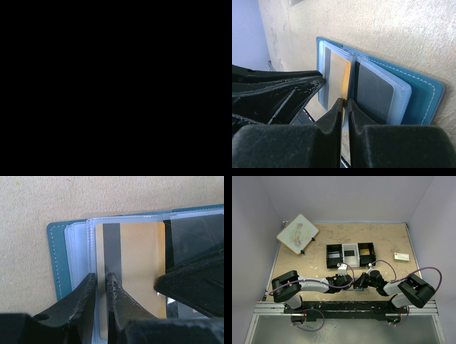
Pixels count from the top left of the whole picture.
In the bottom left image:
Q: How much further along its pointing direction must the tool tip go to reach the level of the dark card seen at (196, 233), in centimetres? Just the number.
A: 3.8
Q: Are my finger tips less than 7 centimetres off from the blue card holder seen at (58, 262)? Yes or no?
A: Yes.
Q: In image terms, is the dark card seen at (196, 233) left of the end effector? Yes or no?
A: No.
